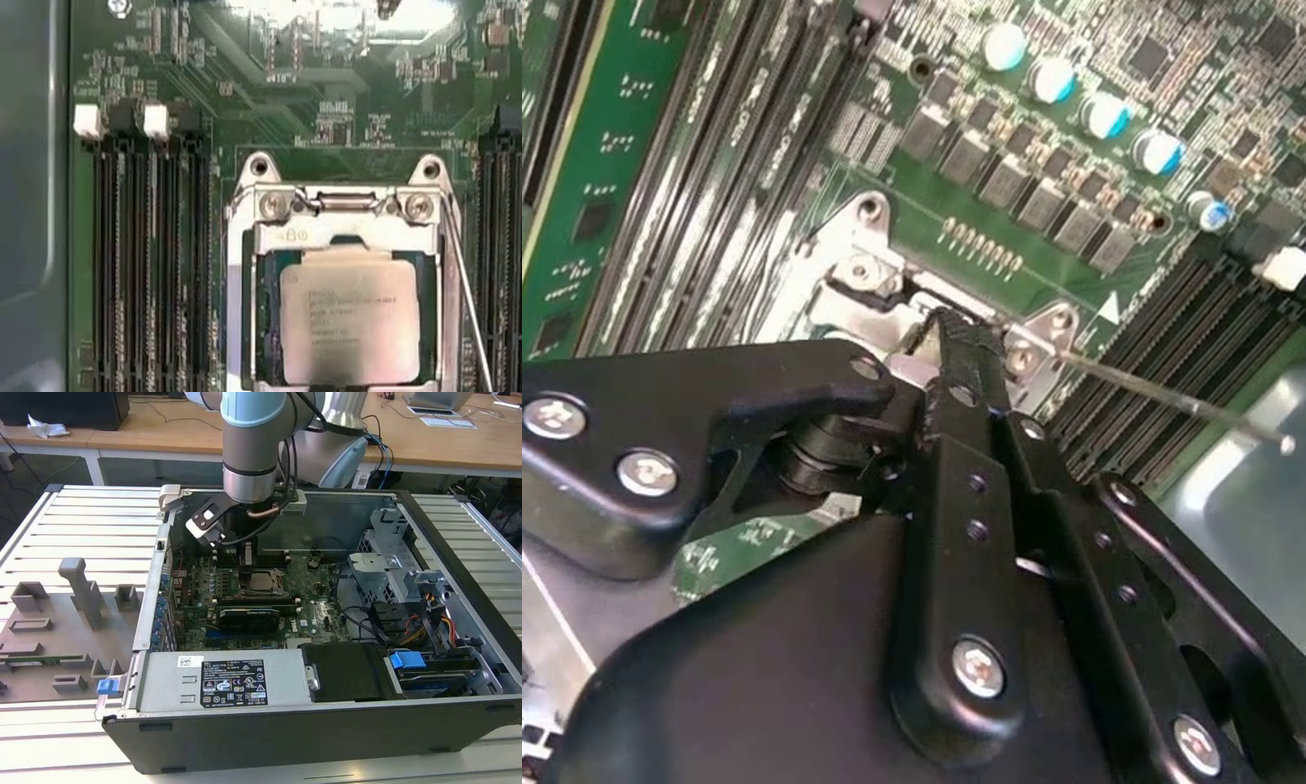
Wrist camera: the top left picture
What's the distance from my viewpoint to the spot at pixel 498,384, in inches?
6.5 in.

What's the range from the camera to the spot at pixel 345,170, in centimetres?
17.0 cm.

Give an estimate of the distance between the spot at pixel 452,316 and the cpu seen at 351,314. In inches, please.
1.3 in.

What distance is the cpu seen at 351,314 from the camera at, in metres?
0.162 m.

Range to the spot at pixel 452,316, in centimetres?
16.5 cm.

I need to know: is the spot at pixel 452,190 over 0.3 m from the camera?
No.

